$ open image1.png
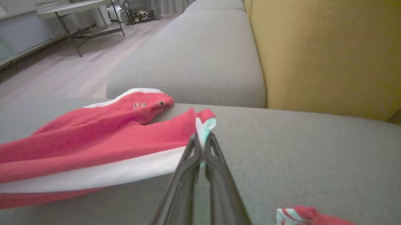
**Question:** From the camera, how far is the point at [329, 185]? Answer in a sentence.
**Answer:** I'd say 19.5cm.

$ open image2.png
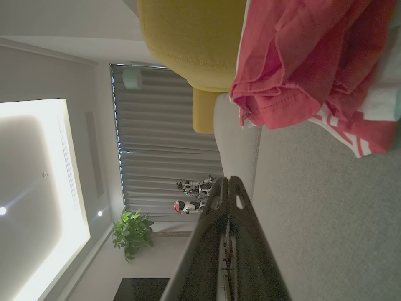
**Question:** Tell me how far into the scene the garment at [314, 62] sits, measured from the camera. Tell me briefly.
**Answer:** Estimated at 10.6cm.

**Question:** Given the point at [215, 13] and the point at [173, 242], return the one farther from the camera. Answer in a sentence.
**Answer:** It would be the point at [173, 242].

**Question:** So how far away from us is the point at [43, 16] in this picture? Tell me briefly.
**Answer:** Maybe 172.8cm.

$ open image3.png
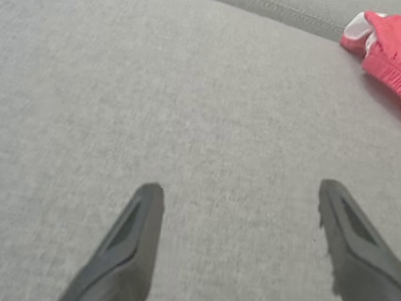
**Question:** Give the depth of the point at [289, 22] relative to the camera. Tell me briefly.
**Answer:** Roughly 53.7cm from the viewpoint.

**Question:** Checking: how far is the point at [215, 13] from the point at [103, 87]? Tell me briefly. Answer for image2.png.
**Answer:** Looks like 364.1cm.

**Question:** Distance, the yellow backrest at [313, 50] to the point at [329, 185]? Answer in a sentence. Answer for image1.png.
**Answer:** It's about 26.0cm.

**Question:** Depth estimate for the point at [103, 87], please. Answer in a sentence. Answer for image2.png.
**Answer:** The depth is 366.4cm.

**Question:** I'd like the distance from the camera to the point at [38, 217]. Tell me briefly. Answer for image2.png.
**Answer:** 250.8cm, roughly.

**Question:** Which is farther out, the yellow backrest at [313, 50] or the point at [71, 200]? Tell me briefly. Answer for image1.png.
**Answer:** The yellow backrest at [313, 50], I'd say.

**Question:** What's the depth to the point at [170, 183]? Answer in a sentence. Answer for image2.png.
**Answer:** That's 412.6cm.

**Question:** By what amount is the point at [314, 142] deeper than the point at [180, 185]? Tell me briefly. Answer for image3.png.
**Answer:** Something like 4.8cm.

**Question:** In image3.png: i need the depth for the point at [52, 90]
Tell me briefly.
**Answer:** About 21.9cm.

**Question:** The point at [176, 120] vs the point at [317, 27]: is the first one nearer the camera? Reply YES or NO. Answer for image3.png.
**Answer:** YES

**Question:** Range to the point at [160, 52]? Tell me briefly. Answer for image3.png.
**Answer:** Looks like 27.3cm.

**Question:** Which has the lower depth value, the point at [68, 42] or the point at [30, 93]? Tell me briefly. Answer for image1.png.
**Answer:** The point at [30, 93], I think.

